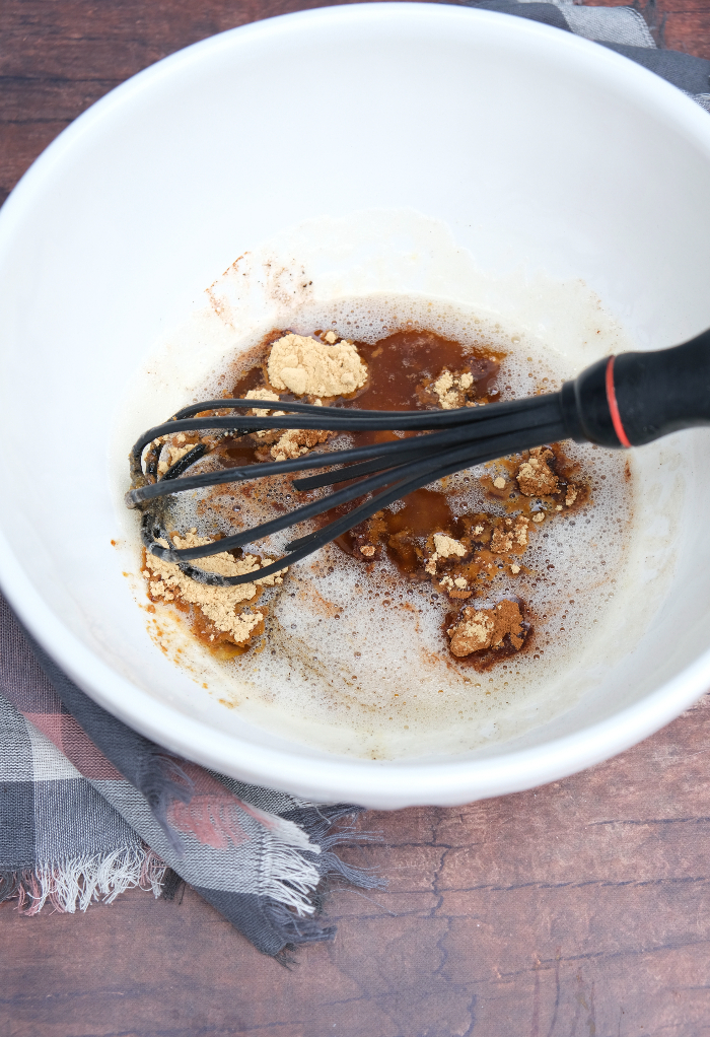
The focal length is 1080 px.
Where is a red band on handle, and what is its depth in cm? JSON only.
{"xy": [615, 406], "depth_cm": 33.5}
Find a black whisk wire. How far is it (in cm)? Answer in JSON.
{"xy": [378, 468], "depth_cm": 38.3}
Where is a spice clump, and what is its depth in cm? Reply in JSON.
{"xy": [207, 596], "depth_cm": 40.7}
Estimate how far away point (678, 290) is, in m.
0.411
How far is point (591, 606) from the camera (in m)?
0.412
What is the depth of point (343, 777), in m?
0.315
